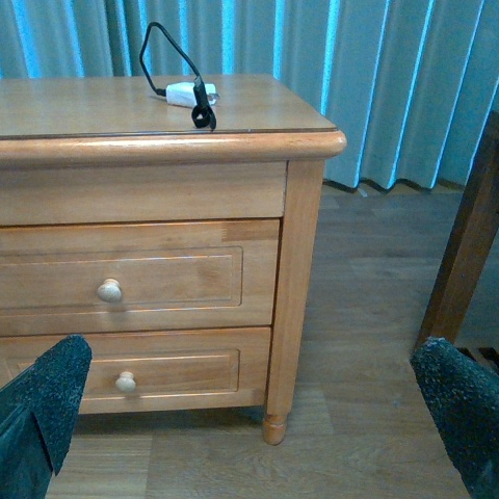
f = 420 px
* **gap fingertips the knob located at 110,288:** 379 millimeters
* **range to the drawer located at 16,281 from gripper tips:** 436 millimeters
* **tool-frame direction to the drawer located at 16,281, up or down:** down
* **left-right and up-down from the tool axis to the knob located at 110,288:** left 119 millimeters and down 193 millimeters
